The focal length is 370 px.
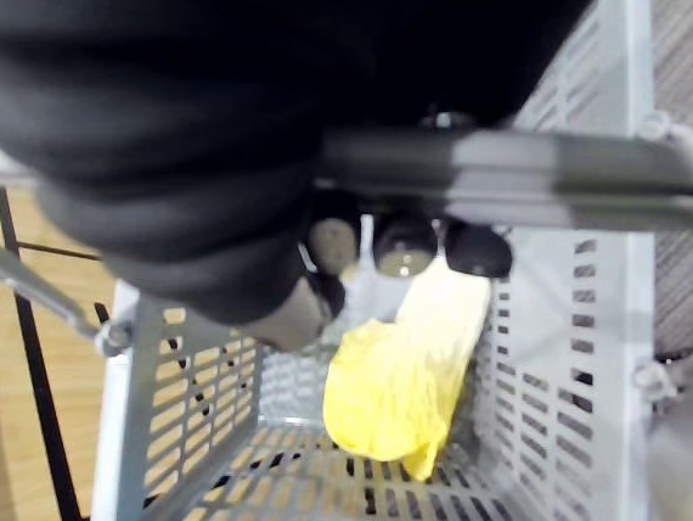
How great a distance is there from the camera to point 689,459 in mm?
129

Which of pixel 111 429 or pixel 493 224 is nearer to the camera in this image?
pixel 493 224

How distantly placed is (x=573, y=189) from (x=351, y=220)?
0.137 ft

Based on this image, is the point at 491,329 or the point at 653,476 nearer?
the point at 653,476

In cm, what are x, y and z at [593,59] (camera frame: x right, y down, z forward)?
(12.0, -9.8, 18.4)

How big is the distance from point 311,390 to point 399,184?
0.30 m

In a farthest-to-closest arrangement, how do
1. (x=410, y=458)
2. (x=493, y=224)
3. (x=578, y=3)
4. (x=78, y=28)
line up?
(x=410, y=458) → (x=493, y=224) → (x=578, y=3) → (x=78, y=28)

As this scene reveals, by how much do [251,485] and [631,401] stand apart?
22.4 cm

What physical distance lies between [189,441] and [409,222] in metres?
0.26

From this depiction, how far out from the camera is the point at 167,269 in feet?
0.20

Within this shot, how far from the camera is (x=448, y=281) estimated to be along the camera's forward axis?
0.31 meters

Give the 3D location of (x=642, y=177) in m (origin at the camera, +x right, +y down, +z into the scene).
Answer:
(0.050, -0.014, 0.064)

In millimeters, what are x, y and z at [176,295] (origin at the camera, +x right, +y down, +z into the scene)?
(-31, 6, 66)

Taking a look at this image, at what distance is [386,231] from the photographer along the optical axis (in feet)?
0.28

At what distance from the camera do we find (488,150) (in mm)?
66

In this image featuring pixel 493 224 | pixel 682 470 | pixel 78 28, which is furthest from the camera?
pixel 682 470

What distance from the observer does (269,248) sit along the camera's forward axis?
0.07 metres

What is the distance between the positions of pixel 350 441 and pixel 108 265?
0.26 metres

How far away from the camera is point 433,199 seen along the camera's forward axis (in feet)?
0.24

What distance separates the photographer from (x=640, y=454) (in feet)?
0.48

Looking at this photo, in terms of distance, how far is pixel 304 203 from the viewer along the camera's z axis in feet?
0.23
